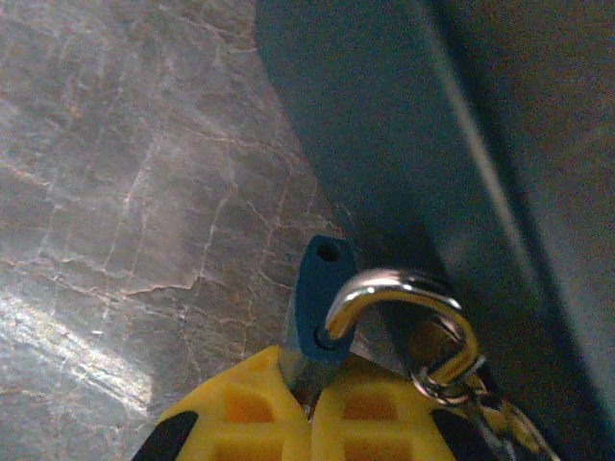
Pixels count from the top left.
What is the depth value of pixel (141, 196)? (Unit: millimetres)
Somewhere near 93 mm.
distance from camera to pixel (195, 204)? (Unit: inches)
Somewhere near 3.7 in.
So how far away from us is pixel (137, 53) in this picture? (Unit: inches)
About 3.5 in from the camera.
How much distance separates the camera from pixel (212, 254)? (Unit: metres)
Somewhere near 0.097 m.
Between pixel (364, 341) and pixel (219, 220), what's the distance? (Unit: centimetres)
Looks like 5.2 cm.
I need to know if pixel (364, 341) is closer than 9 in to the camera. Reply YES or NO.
YES
